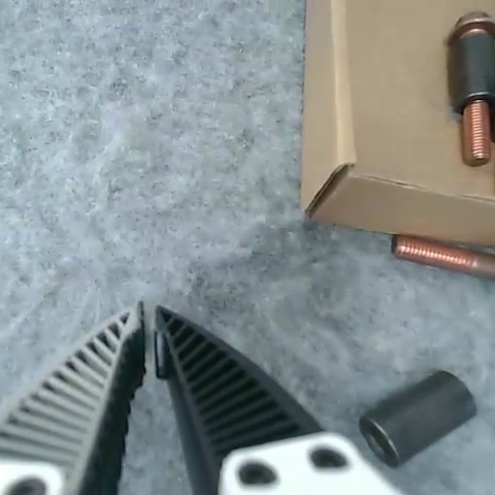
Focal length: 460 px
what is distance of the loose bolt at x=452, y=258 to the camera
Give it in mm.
172 mm or so.
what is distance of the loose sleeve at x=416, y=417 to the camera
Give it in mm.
144 mm or so.
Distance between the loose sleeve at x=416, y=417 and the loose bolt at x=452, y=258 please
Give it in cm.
Just about 6.2 cm.
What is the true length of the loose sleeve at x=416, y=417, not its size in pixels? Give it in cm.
It measures roughly 3.6 cm.
